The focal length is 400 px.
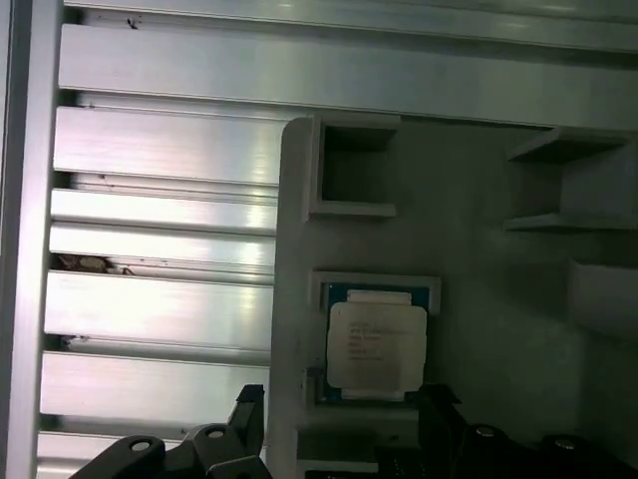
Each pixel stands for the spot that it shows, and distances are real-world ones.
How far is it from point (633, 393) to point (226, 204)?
8.58 inches

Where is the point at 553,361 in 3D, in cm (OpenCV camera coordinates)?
(11.4, 5.6, 18.9)

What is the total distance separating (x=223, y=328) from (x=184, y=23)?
0.150 m

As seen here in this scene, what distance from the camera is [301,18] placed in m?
0.190

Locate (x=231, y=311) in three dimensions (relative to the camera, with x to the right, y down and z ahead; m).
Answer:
(-0.041, 0.032, 0.191)

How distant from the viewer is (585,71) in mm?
191

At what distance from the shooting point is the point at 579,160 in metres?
0.173

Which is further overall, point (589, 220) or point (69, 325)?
point (69, 325)

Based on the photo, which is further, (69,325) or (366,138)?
(69,325)

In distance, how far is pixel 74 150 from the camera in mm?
190

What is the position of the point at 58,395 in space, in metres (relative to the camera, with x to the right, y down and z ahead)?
(-0.127, 0.074, 0.192)

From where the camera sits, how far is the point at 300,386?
0.610 ft

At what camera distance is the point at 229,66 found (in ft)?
0.622

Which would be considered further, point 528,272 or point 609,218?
point 528,272

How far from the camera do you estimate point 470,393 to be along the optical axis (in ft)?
0.618

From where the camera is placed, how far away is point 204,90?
190 mm

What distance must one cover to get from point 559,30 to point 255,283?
0.194 meters

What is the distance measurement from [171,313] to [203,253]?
0.033 m

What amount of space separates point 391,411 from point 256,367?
66 millimetres

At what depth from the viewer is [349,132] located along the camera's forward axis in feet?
0.520

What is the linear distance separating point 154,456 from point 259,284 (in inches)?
4.00
